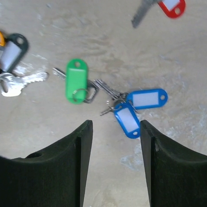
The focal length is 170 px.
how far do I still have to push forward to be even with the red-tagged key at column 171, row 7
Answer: 10.8 cm
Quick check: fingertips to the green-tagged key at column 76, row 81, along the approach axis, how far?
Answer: 5.3 cm
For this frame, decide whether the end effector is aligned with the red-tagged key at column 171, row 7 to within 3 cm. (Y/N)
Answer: N
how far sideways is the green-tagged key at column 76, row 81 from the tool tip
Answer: left: 4.3 cm
